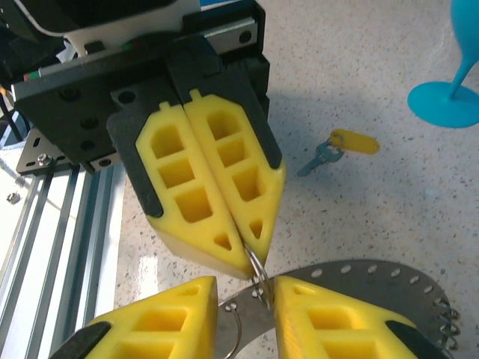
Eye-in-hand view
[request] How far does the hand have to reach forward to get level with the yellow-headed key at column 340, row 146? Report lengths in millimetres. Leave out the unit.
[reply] 214
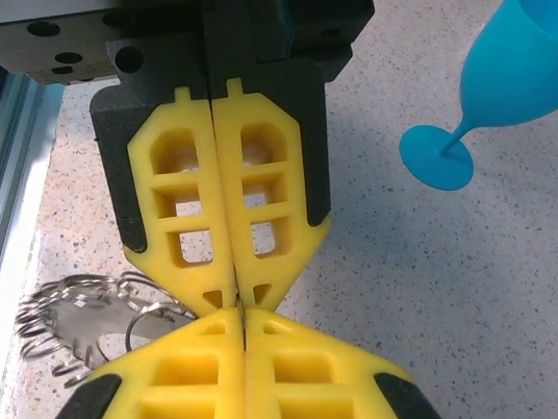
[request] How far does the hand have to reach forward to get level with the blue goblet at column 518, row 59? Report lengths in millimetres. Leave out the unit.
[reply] 196
